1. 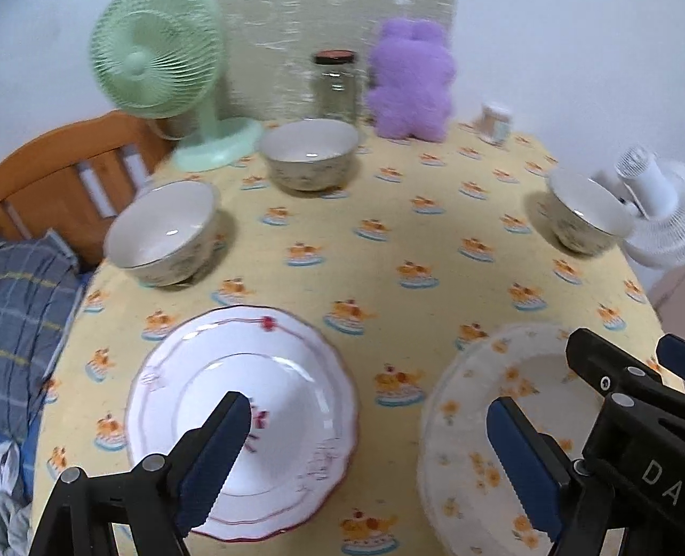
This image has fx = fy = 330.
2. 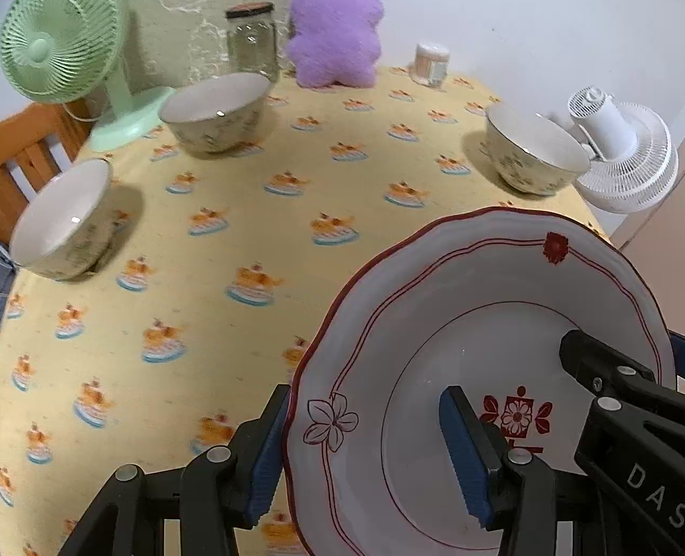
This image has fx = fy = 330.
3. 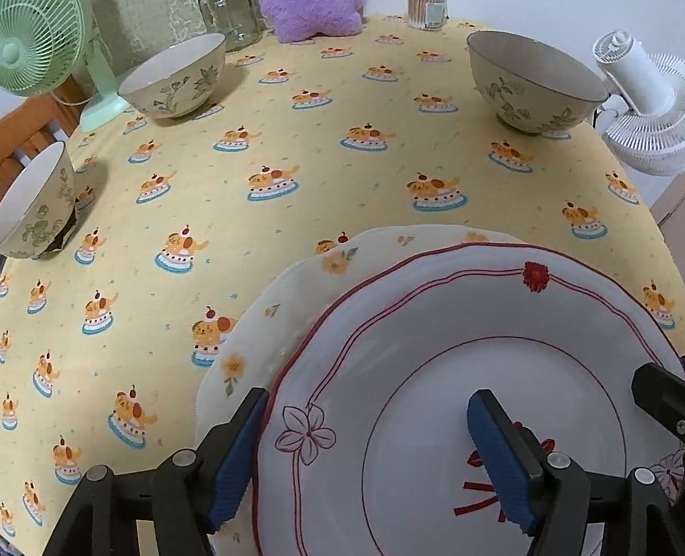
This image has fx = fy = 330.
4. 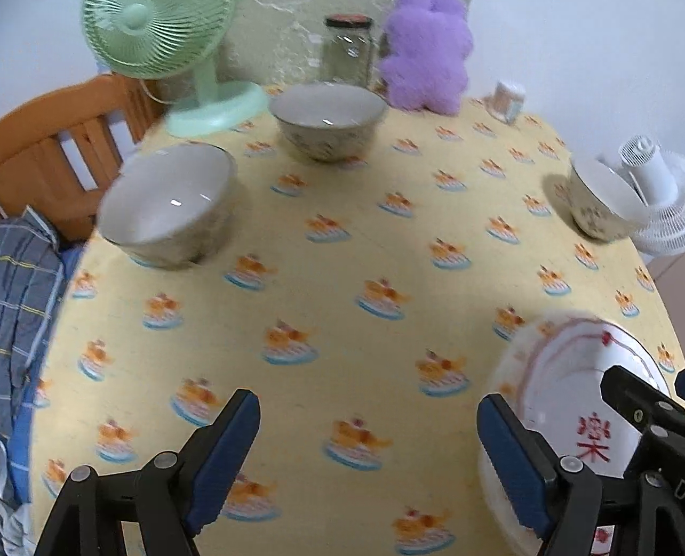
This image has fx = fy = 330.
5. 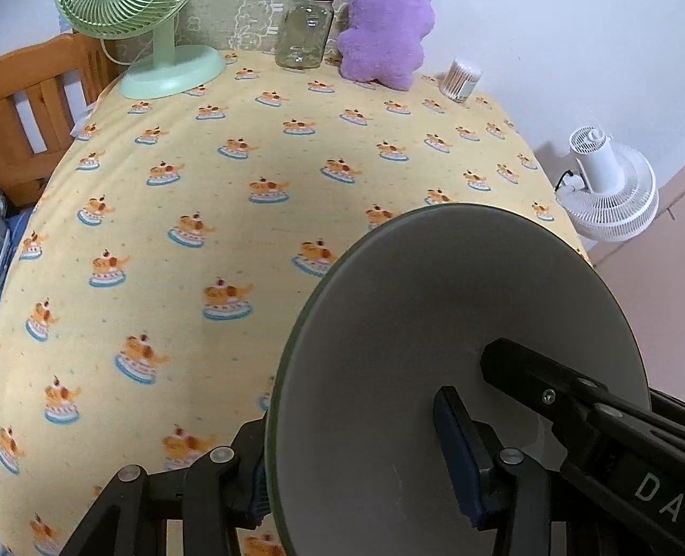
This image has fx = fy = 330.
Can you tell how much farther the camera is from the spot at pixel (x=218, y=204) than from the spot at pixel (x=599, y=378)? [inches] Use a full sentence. The additional distance from the camera to the spot at pixel (x=218, y=204), beyond the spot at pixel (x=599, y=378), is 7.6 inches.
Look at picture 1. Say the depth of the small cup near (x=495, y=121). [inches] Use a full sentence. The distance between the lens and the small cup near (x=495, y=121) is 19.0 inches.
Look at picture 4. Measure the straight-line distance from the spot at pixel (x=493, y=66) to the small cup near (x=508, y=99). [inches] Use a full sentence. Measured point to point, the spot at pixel (x=493, y=66) and the small cup near (x=508, y=99) are 4.0 inches apart.
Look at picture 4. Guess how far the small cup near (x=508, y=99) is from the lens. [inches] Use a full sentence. The camera sees the small cup near (x=508, y=99) at a depth of 17.7 inches.
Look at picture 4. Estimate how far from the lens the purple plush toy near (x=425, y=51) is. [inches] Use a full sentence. The camera's distance to the purple plush toy near (x=425, y=51) comes out to 15.4 inches.
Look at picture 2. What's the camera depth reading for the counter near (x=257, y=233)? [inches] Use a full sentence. From where the picture was taken, the counter near (x=257, y=233) is about 10.8 inches away.
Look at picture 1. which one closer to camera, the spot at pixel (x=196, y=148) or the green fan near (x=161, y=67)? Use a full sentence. Of the spot at pixel (x=196, y=148) and the green fan near (x=161, y=67), the camera is closer to the green fan near (x=161, y=67).
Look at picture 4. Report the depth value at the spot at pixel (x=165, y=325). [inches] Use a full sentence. The camera is separated from the spot at pixel (x=165, y=325) by 9.6 inches.
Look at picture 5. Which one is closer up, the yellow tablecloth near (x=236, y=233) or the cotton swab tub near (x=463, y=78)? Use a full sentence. Of the yellow tablecloth near (x=236, y=233) and the cotton swab tub near (x=463, y=78), the one in front from the camera's view is the yellow tablecloth.
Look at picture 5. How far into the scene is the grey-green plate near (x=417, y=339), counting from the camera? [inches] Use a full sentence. The grey-green plate near (x=417, y=339) lies at roughly 4.4 inches from the camera.
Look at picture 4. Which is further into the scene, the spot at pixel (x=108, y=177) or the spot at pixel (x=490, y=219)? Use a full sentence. Of the pair the spot at pixel (x=108, y=177) and the spot at pixel (x=490, y=219), the one farther out is the spot at pixel (x=108, y=177).
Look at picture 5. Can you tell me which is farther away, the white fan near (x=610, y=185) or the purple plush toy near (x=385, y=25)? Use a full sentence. Comparing how far the white fan near (x=610, y=185) and the purple plush toy near (x=385, y=25) are from the camera, the farther is the white fan.
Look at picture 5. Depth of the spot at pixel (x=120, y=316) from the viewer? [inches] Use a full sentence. The camera sees the spot at pixel (x=120, y=316) at a depth of 8.4 inches.
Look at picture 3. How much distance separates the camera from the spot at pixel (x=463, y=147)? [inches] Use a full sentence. The camera sees the spot at pixel (x=463, y=147) at a depth of 9.1 inches.
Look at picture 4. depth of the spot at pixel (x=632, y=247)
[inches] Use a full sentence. Looking through the camera, the spot at pixel (x=632, y=247) is about 13.1 inches away.
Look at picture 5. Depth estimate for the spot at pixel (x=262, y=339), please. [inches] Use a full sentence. The distance from the camera to the spot at pixel (x=262, y=339) is 9.1 inches.
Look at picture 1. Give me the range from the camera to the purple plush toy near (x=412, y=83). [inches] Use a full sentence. The range from the camera to the purple plush toy near (x=412, y=83) is 17.3 inches.
